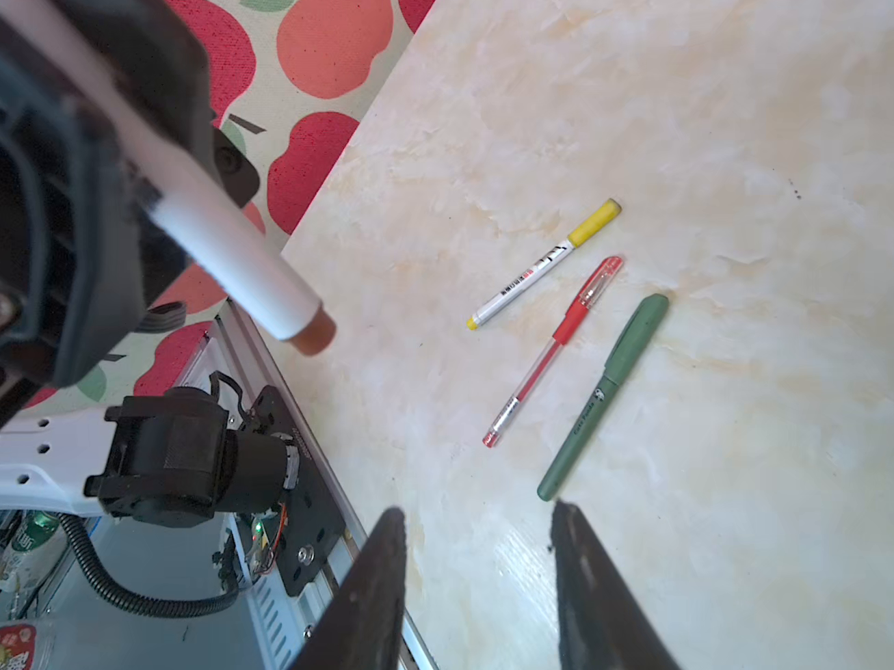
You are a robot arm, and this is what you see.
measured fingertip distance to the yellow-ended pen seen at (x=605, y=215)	10 inches
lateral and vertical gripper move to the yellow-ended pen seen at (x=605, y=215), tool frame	right: 4 inches, down: 1 inch
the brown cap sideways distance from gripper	left: 1 inch
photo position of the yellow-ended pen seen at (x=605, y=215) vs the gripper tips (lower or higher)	higher
